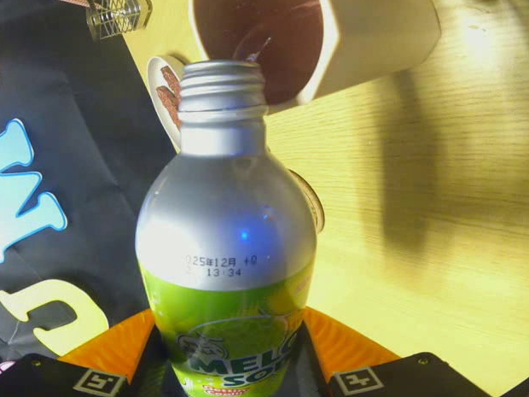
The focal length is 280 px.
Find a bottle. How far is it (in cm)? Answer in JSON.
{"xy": [224, 228], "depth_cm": 7.7}
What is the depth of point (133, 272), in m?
0.725
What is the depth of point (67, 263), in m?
0.661
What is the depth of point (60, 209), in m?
0.644
